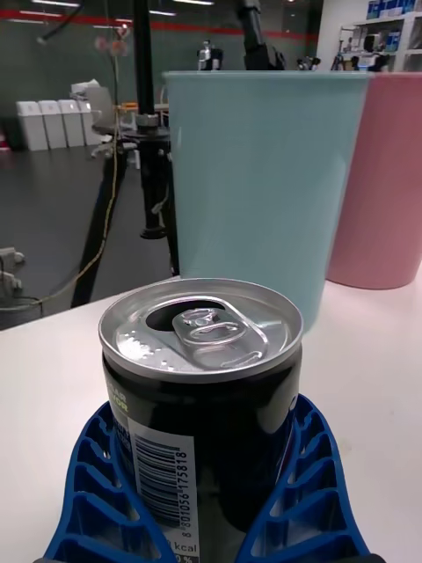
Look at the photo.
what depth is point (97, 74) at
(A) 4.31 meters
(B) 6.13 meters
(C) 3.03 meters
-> B
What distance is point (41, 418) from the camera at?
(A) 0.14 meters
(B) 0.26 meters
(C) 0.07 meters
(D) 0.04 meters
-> B
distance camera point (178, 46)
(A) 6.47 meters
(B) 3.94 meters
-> A
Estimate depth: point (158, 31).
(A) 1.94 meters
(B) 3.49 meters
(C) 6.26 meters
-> C
